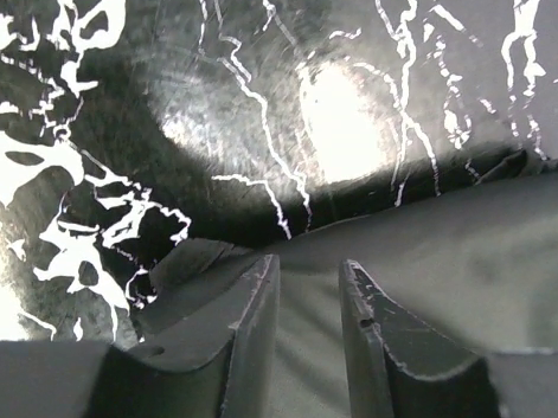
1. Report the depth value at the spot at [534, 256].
About 21.7 cm
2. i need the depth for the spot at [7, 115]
About 14.1 cm
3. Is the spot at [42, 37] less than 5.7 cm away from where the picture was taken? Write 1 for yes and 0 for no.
0
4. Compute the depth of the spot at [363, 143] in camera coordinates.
About 19.2 cm
